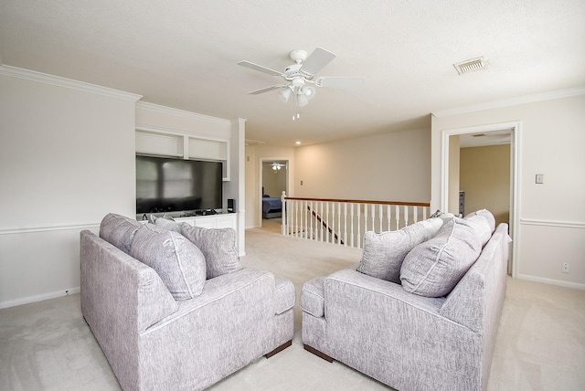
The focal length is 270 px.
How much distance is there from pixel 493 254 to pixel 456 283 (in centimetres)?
37

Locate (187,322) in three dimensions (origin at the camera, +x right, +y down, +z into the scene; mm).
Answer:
(-539, 652, 1407)

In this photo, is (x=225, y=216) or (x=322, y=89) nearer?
(x=322, y=89)

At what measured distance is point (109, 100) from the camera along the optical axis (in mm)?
3219

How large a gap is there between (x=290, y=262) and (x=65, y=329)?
2619 mm

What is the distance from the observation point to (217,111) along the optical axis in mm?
4148

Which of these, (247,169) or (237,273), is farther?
(247,169)

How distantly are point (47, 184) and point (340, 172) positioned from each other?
5392 millimetres

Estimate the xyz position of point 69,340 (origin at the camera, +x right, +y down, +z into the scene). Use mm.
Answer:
(-1693, 1102, 2078)

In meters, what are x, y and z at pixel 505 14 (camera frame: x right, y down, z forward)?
(1.39, -1.19, 1.79)

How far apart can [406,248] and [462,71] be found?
2013mm

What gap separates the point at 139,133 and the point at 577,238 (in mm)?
5718

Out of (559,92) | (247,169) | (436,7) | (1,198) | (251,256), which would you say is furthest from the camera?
(247,169)

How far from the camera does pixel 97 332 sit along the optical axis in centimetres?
196

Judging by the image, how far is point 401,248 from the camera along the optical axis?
174cm

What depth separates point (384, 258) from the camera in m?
1.73

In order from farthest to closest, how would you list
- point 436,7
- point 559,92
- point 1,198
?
point 559,92, point 1,198, point 436,7

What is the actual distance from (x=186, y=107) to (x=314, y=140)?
3.40 m

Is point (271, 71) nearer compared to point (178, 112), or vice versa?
point (271, 71)

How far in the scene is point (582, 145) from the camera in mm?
3141

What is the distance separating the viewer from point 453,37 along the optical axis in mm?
2088

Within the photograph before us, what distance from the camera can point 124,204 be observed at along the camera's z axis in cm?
335

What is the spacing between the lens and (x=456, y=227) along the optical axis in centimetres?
173
